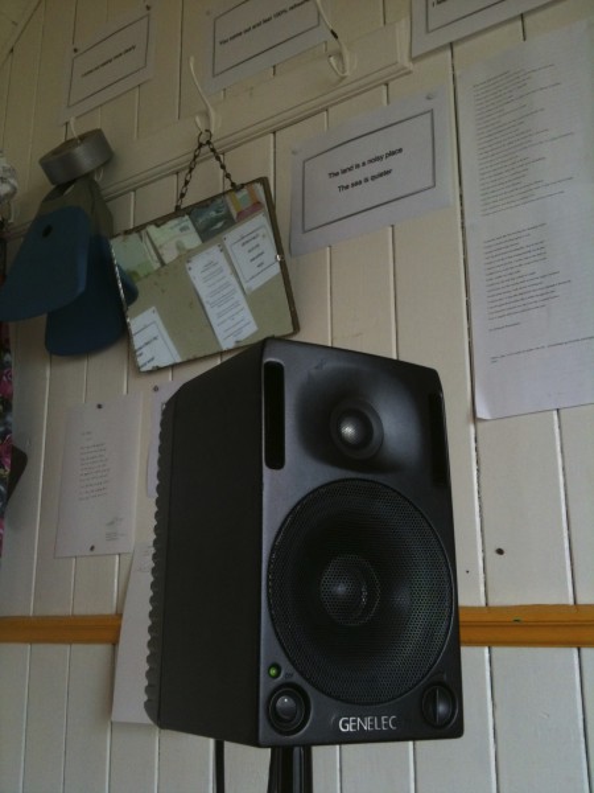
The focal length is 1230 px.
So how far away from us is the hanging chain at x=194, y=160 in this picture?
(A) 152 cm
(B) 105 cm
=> (A) 152 cm
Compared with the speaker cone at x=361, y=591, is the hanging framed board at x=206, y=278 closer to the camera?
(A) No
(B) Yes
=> (A) No
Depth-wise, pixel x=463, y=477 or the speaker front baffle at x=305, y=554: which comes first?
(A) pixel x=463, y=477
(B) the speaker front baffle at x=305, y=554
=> (B) the speaker front baffle at x=305, y=554
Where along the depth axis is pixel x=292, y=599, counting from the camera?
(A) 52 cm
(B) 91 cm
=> (B) 91 cm
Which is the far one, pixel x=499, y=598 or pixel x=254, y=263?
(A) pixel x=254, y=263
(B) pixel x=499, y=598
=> (A) pixel x=254, y=263
